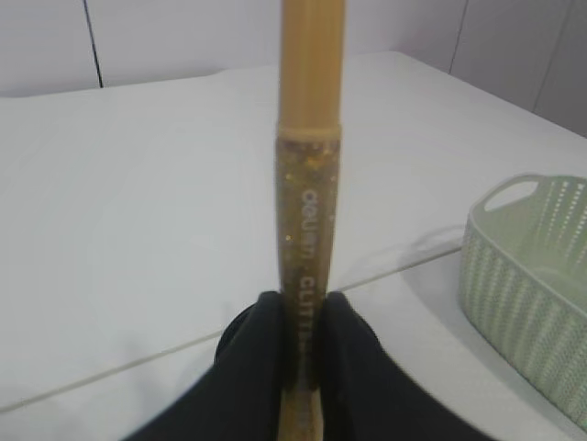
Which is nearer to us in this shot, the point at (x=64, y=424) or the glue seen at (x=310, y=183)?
glue seen at (x=310, y=183)
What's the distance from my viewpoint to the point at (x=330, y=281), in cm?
40.8
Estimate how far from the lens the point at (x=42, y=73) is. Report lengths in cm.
73.6
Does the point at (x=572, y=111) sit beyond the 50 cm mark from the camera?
Yes.
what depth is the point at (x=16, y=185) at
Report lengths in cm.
51.9
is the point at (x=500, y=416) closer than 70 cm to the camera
Yes.
